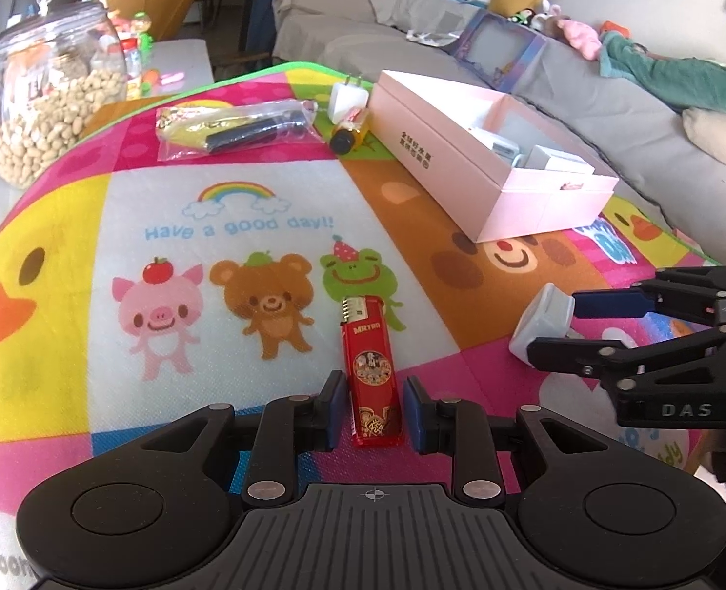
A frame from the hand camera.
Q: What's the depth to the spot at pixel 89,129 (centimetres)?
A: around 29.2 centimetres
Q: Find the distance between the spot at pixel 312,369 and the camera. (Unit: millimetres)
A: around 172 millimetres
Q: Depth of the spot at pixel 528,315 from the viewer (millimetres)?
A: around 195 millimetres
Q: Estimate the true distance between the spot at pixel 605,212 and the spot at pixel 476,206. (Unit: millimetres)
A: around 350 millimetres
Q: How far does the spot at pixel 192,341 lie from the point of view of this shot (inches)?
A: around 6.4 inches
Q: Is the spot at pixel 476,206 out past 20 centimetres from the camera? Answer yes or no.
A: yes
